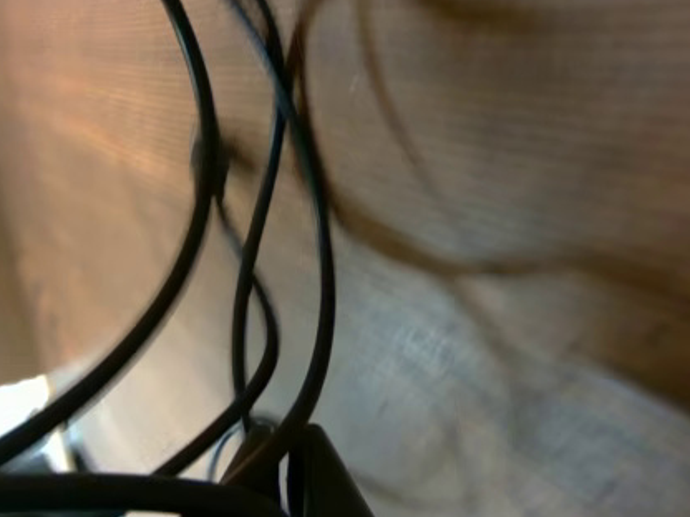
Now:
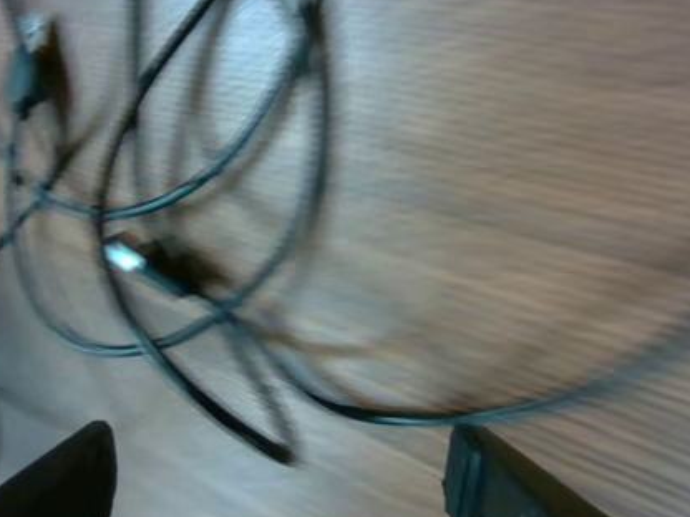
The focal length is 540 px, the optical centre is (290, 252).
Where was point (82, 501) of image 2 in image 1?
on the gripper
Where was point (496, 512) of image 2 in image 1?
on the gripper
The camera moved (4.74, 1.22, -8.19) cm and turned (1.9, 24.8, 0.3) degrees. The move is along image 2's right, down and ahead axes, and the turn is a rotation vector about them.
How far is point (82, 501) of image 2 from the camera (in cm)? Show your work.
In image 1: it moves with the camera, so can't triangulate
Depth by eye ≈ 7.9 cm
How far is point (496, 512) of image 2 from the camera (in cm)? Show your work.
In image 1: it moves with the camera, so can't triangulate
Depth by eye ≈ 7.8 cm
